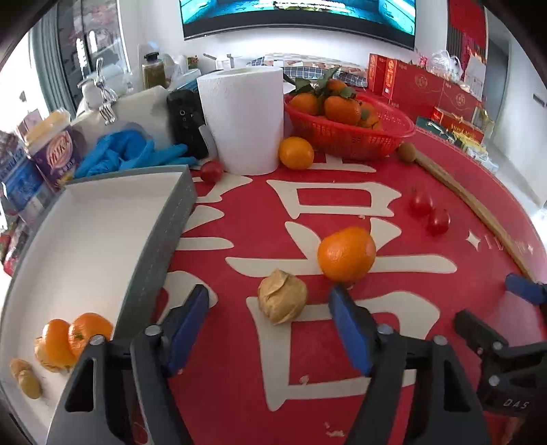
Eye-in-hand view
(1) How wide do my fingers need to spread to hold the husked physalis at x=282, y=296? Reply in plain English.
Solution: A gripper closing on the husked physalis at x=282, y=296 needs an opening of about 26 millimeters.
(2) Order the white tray at x=161, y=239 and the husked physalis at x=282, y=296 by distance to the camera: which is closest? Reply in plain English.
Solution: For the white tray at x=161, y=239 versus the husked physalis at x=282, y=296, closer to the camera is the husked physalis.
(3) Say which is more distant from the camera: the red desk at x=394, y=191 or the firm orange at x=346, y=254. Reply in plain English.
Solution: Of the red desk at x=394, y=191 and the firm orange at x=346, y=254, the one with the larger depth is the red desk.
